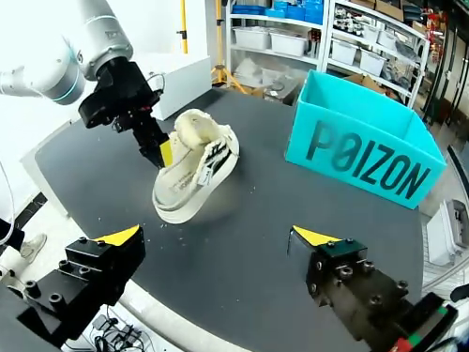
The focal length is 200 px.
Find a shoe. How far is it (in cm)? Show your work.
Position in the image: (189, 173)
Edge pixels: (171, 224), (215, 121)
Apparent size = sqrt((215 - 171)**2 + (224 - 121)**2) = 112 px
Real size ~ 20.0 cm
Distance from the camera = focal length * real size / apparent size = 200 * 20.0 / 112 = 35.7 cm
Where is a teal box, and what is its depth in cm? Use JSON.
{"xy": [367, 159], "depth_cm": 32.6}
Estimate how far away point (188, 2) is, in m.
1.797
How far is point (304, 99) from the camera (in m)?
0.441
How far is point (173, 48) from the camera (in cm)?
194.0
